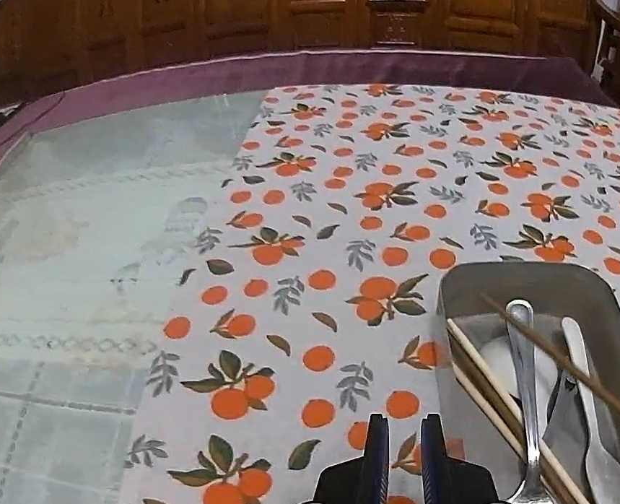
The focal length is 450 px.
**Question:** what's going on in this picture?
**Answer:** a gripper is held over a table partly covered by a white cloth printed with oranges and leaves, next to a grey metal container holding chopsticks and other utensils.

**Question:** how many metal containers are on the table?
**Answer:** just one

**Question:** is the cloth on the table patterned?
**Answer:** yes, it is

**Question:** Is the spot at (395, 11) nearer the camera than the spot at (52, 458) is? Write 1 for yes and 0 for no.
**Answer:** 0

